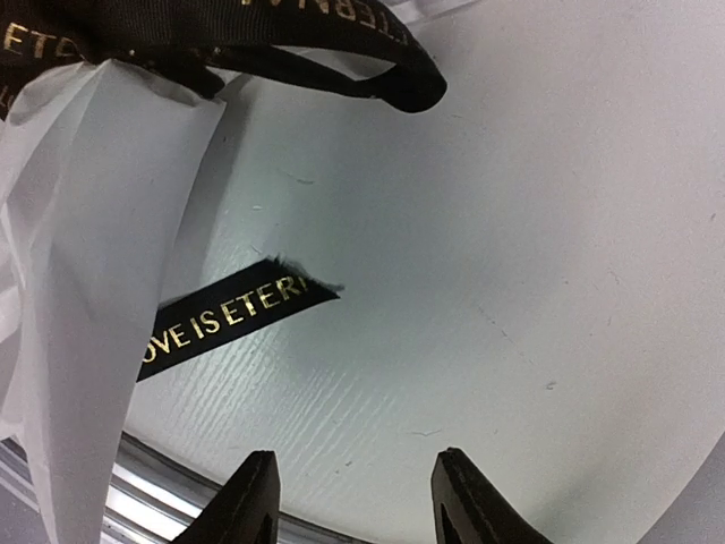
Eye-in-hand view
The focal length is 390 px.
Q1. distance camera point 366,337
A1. The depth is 161 mm.

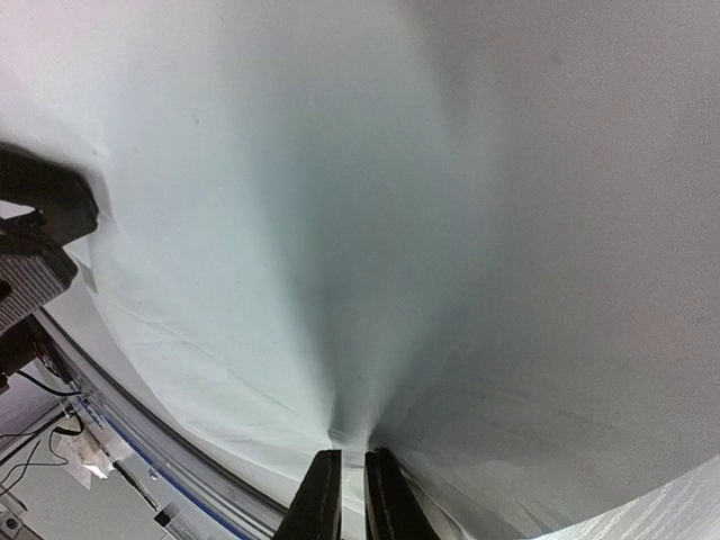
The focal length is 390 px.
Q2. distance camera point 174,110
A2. The depth is 70 mm.

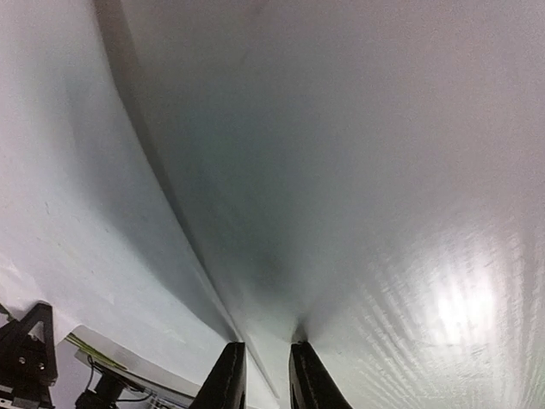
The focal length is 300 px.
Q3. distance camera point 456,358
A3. The depth is 73 mm.

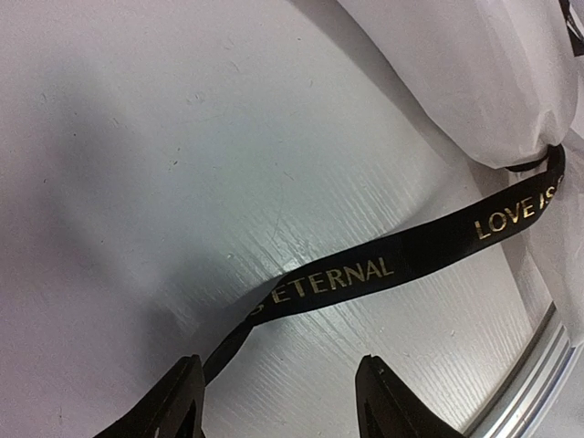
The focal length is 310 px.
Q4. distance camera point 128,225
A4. The depth is 120 mm.

